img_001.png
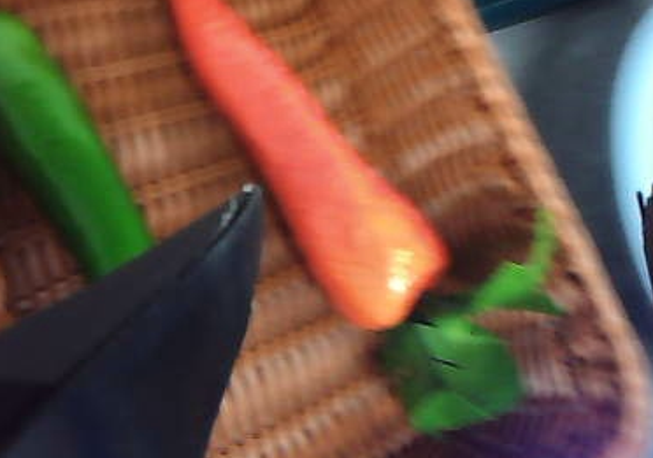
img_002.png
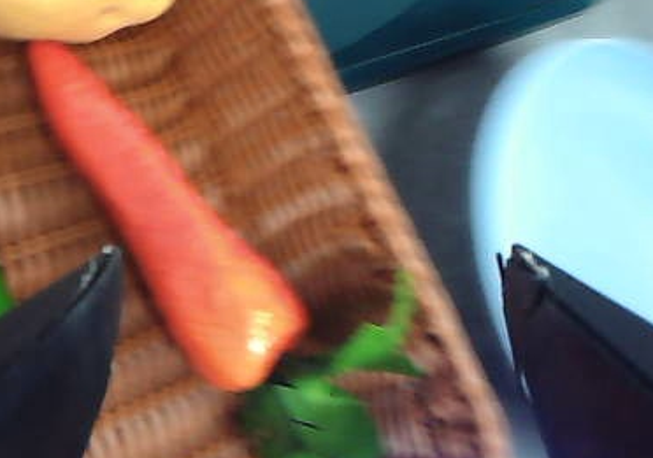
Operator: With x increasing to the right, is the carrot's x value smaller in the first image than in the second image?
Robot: no
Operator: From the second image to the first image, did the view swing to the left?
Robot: yes
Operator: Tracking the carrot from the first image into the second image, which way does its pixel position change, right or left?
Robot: left
